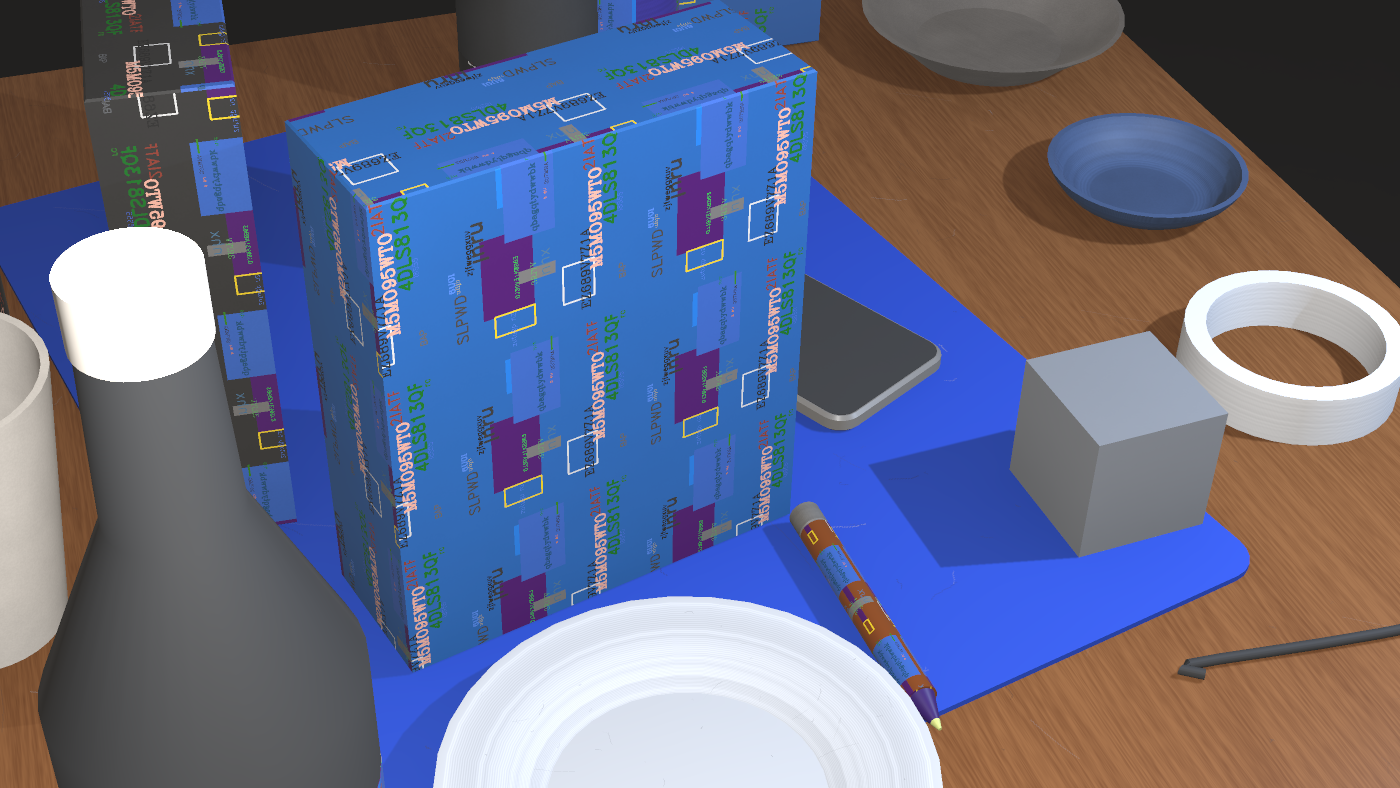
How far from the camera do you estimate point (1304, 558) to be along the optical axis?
78.0 centimetres

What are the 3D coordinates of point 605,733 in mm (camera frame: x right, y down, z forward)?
(-33, 118, 693)

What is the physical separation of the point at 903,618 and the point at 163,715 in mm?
369

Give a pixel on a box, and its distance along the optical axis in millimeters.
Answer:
[556,318], 663 millimeters

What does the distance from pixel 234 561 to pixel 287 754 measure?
4.7cm

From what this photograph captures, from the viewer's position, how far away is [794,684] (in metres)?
0.70

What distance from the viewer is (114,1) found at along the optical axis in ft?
2.31

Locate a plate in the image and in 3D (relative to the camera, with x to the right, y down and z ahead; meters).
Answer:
(998, 35), at (0.166, -0.199, 1.107)

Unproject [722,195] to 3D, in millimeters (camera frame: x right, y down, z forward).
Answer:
(8, -67, 675)

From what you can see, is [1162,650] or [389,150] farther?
[1162,650]

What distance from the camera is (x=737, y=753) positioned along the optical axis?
2.254 feet

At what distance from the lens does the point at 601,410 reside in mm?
699

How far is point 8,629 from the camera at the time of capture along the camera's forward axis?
27.97 inches

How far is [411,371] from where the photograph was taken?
0.64m

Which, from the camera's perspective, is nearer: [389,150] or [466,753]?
[389,150]

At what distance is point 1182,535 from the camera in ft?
2.58

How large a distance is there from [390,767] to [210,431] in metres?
0.30

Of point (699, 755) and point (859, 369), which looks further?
point (859, 369)

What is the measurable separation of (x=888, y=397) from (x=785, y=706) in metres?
0.18
